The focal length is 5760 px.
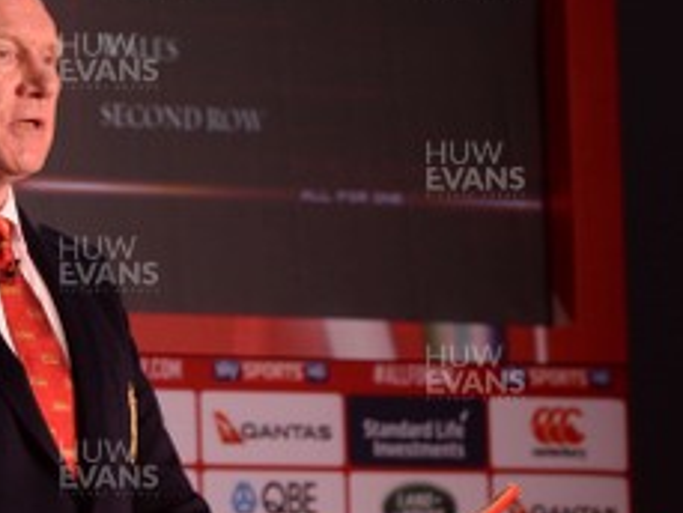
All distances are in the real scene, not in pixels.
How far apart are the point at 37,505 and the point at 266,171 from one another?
6.21 metres

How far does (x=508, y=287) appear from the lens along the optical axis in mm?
12453

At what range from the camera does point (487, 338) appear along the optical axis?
40.4ft

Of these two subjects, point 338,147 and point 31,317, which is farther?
point 338,147

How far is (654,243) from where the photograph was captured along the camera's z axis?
504 inches

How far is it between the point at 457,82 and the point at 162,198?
94cm

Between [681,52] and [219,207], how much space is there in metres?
1.43

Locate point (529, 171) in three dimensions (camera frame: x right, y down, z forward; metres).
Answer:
(0.41, -0.19, 12.64)

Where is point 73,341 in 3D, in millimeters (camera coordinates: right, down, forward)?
(-288, 91, 6179)

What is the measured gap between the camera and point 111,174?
38.6ft

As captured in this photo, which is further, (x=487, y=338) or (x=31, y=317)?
(x=487, y=338)

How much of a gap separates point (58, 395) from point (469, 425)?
620 cm

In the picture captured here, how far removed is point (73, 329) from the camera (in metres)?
6.21

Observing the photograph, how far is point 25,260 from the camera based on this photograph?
6285 millimetres

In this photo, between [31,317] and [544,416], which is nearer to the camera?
[31,317]

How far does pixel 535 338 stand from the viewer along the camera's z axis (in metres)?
12.4

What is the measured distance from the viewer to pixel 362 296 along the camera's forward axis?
39.8 ft

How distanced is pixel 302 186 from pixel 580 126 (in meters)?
0.81

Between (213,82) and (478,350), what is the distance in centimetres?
83

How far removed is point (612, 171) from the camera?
1265 centimetres

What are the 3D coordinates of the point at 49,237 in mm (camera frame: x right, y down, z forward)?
(-330, -22, 6489)
